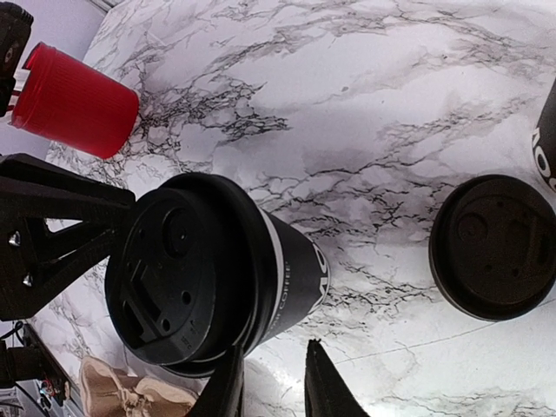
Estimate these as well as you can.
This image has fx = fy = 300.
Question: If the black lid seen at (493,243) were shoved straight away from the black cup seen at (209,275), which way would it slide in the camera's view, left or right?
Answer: Right

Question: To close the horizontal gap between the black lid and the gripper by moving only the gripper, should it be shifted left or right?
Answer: Right

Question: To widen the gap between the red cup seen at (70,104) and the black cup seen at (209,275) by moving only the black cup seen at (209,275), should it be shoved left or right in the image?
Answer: Right

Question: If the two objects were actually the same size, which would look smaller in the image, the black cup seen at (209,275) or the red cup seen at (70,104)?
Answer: The red cup

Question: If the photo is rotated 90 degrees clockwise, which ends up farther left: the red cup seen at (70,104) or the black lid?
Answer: The black lid

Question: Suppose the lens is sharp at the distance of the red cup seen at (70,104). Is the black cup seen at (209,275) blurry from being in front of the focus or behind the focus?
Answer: In front of the focus

